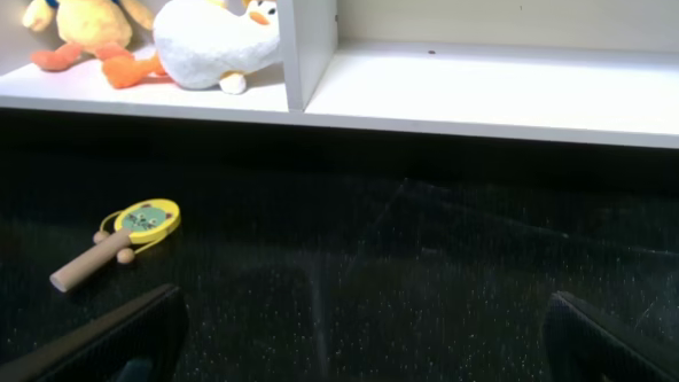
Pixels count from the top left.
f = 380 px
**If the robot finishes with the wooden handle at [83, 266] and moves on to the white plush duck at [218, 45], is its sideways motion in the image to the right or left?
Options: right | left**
right

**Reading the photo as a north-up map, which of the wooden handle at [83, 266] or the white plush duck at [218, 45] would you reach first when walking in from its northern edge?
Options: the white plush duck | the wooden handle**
the white plush duck

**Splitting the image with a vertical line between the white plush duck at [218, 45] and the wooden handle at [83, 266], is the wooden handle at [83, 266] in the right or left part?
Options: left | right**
left

